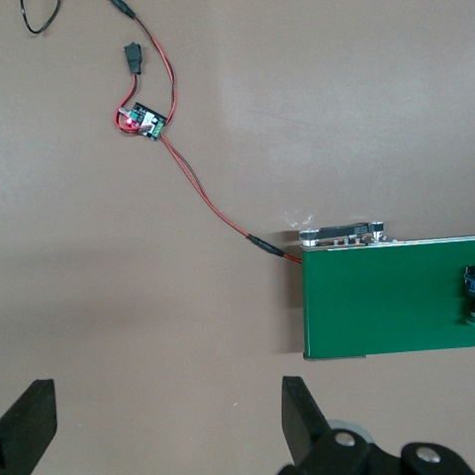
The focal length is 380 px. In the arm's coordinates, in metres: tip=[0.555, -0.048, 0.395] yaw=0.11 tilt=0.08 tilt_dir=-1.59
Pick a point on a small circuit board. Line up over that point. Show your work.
Small circuit board: at (144, 118)
Spot straight below the gripper: (191, 238)
Error right in the picture: about -0.060 m
Error up in the picture: about 0.170 m
Picture right, in the arm's axes = (cos(yaw), sin(yaw)) = (cos(0.11), sin(0.11)) = (0.994, 0.110)
Picture up, in the arm's axes = (-sin(yaw), cos(yaw)) = (-0.110, 0.994)
Move = error right * picture right + error up * picture up = -0.060 * (0.994, 0.110) + 0.170 * (-0.110, 0.994) = (-0.078, 0.162) m
New position = tip + move = (0.555, -0.048) + (-0.078, 0.162) = (0.477, 0.114) m
Distance to move = sqrt((-0.078)^2 + 0.162^2) = 0.180 m
Lined up to begin with (within 0.02 m)? 0.180 >= 0.02, so no
